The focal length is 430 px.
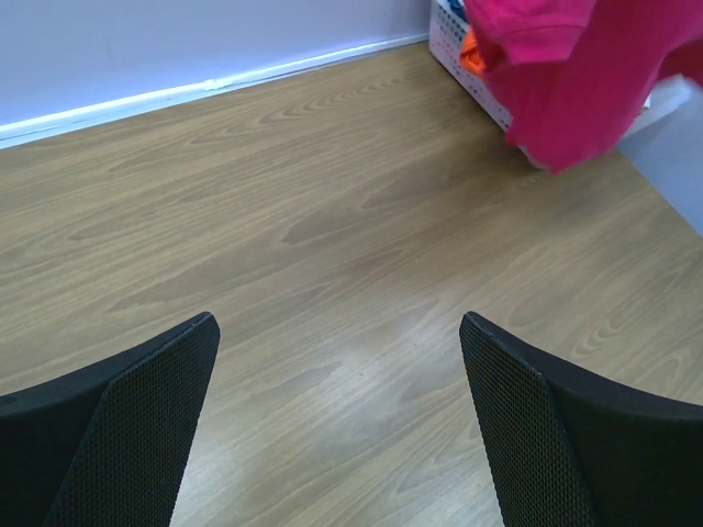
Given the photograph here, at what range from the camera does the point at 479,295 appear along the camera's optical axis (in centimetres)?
50.5

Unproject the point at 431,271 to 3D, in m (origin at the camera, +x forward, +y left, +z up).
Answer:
(0.507, -0.090, -0.004)

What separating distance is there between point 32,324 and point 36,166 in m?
0.187

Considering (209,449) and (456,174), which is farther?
(456,174)

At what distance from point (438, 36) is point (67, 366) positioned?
63.9 cm

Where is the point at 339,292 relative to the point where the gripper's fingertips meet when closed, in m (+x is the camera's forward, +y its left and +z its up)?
(0.323, 0.009, -0.007)

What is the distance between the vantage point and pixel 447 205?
1.823 ft

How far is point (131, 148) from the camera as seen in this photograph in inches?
19.81

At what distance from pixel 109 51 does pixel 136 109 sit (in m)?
0.071

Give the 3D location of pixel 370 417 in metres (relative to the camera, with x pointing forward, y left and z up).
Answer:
(0.420, -0.016, -0.146)

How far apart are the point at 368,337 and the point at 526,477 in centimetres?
36.5

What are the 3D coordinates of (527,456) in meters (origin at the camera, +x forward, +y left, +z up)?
(0.093, -0.038, -0.041)

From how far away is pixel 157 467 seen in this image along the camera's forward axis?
4.11 inches

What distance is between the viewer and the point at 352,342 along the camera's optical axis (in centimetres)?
45.0

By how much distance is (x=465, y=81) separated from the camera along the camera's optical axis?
0.644 m

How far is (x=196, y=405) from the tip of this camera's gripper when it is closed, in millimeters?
51

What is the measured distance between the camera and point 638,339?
0.521m

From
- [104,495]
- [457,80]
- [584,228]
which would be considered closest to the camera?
[104,495]

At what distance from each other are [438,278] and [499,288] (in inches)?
3.01

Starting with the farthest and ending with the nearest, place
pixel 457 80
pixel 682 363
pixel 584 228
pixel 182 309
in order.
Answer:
pixel 457 80
pixel 584 228
pixel 682 363
pixel 182 309

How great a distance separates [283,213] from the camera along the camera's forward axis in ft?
1.651

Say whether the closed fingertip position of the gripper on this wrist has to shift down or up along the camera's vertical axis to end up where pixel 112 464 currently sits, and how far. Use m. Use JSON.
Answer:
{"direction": "down", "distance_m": 0.021}

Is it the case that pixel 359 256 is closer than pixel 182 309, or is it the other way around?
pixel 182 309

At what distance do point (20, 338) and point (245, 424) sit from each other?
0.221 m

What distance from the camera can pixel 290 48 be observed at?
0.603 meters

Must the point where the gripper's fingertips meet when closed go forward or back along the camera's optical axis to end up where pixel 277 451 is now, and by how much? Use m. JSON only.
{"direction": "forward", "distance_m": 0.241}
